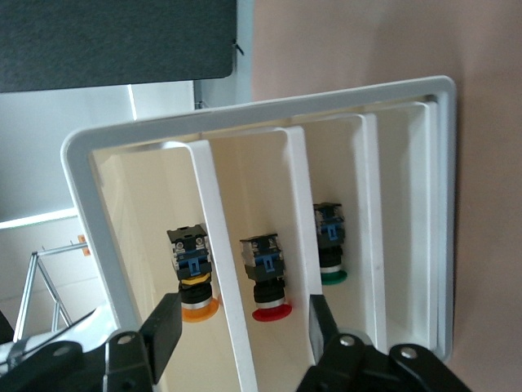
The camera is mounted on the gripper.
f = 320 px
In image terms, to be aligned with the gripper, the green-capped button at (x=329, y=249) must travel to the left.
Relative to the red-capped button at (x=266, y=277), the gripper is on the left.
